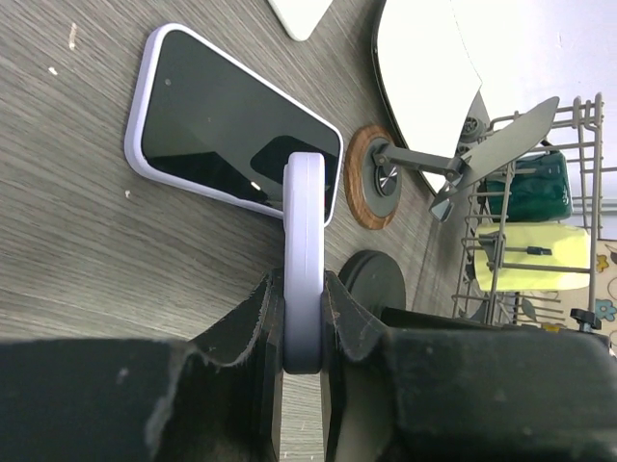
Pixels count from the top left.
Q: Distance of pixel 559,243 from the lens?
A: 15.6 inches
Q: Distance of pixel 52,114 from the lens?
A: 5.8 inches
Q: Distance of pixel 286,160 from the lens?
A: 9.4 inches
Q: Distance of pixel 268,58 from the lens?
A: 9.4 inches
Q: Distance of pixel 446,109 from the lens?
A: 17.4 inches
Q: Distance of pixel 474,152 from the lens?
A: 11.5 inches
